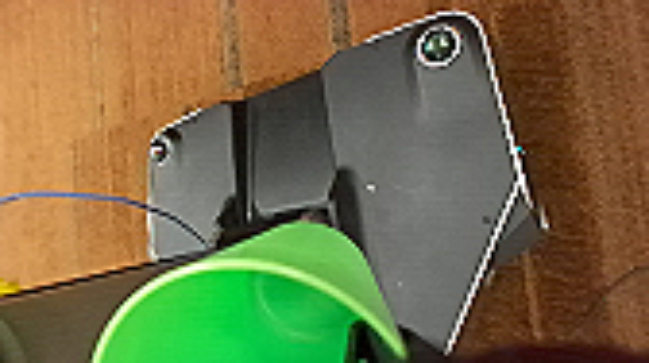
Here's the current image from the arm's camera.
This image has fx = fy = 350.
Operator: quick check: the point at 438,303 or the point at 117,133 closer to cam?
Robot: point at 438,303
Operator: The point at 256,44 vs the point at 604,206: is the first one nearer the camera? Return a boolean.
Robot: false
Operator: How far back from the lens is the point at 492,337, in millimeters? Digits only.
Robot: 668
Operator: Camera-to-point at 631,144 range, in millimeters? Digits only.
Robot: 591
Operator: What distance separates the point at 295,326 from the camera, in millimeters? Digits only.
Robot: 174
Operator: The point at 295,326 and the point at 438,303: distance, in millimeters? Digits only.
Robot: 304
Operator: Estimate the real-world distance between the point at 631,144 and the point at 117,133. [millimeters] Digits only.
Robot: 1377
